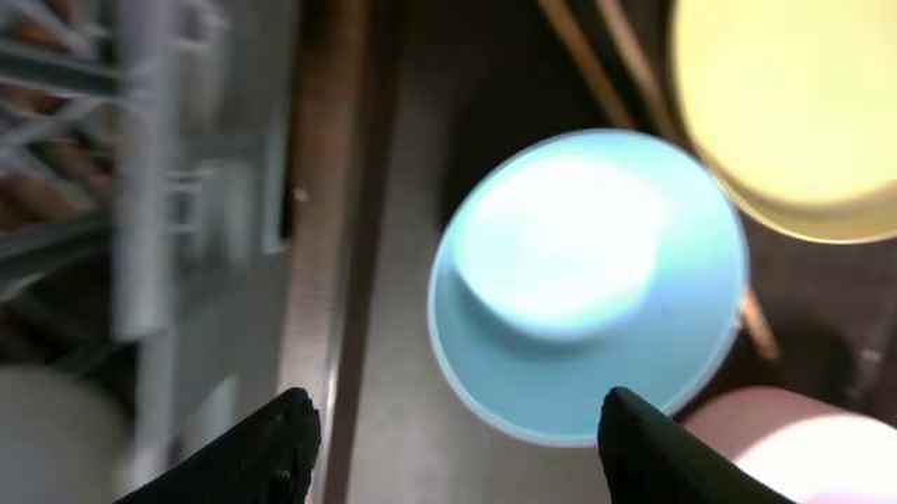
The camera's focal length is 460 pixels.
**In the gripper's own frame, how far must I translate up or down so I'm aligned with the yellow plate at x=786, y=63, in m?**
It's 0.059m up in the gripper's frame.

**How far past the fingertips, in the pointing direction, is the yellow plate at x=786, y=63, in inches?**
Roughly 5.8in ahead of the tips.

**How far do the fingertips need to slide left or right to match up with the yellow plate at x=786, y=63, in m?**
Estimate: 0.150m right.

